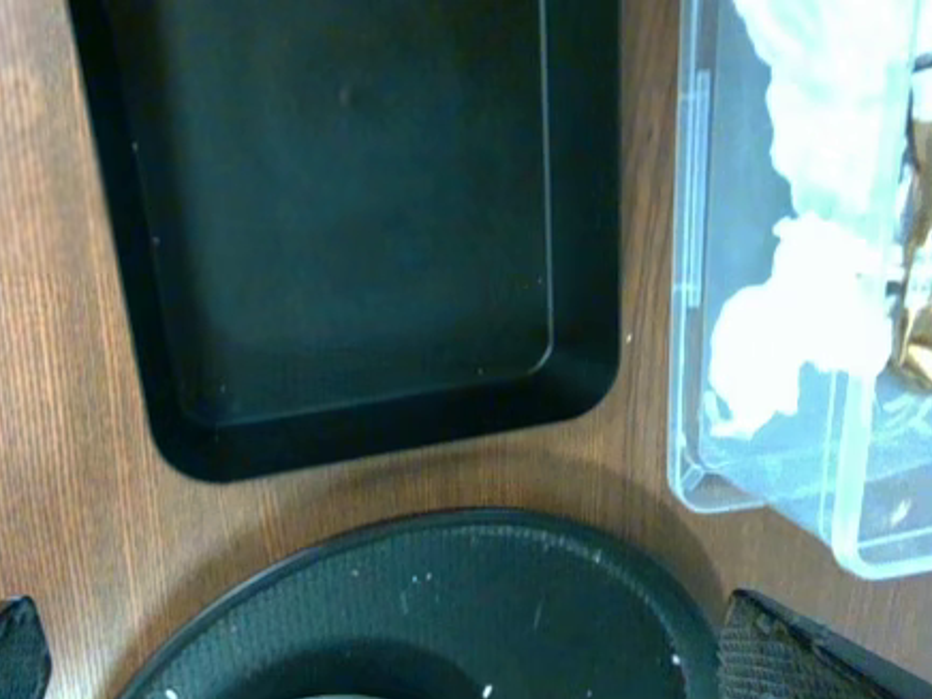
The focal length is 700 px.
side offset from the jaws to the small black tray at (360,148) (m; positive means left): 0.012
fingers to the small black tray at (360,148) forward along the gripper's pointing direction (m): 0.222
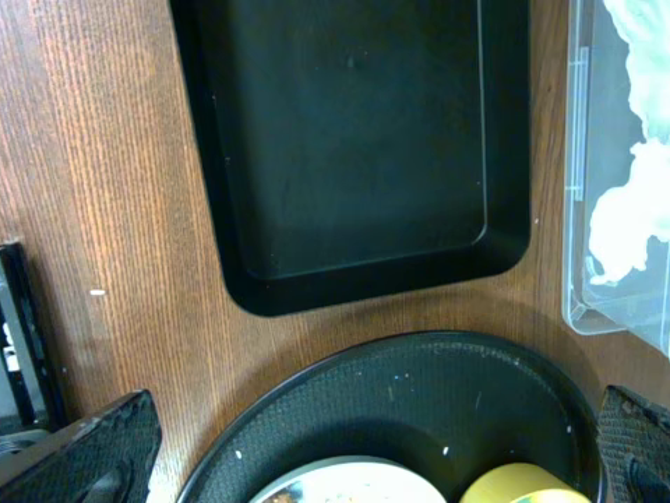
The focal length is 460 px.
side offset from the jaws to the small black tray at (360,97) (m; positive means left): 0.014
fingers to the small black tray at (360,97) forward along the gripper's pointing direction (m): 0.223
